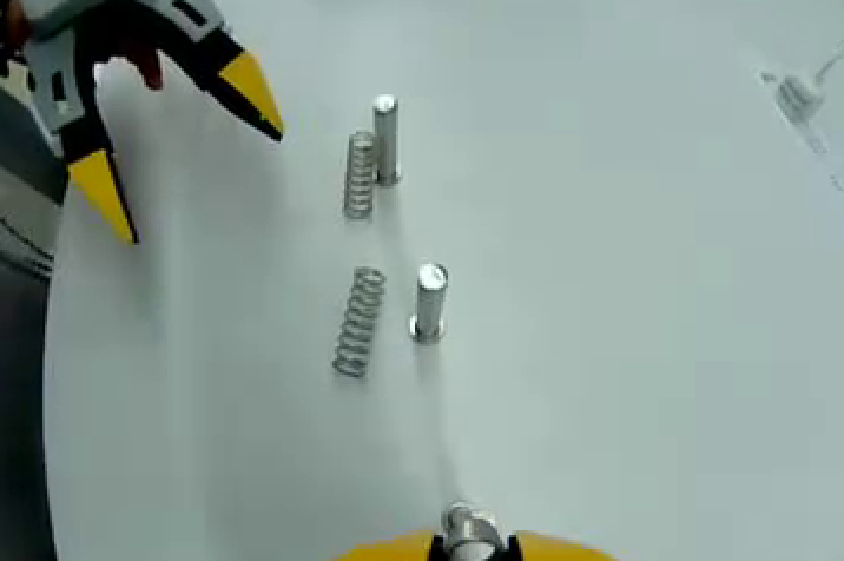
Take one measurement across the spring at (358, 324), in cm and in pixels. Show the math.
Actual size ≈ 5.4 cm
Edges: (348, 373), (371, 267)
Size in the image = √((371 − 348)² + (373 − 267)²) = 108 px
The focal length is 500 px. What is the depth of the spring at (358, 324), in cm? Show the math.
Distance = focal length × actual size ÷ size in the image = 500 × 5.4 ÷ 108 = 25.0 cm
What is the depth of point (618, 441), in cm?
23.3
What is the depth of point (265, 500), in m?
0.20
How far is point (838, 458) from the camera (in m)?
0.24
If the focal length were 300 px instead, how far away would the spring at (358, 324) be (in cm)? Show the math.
Distance = focal length × actual size ÷ size in the image = 300 × 5.4 ÷ 108 = 15.0 cm
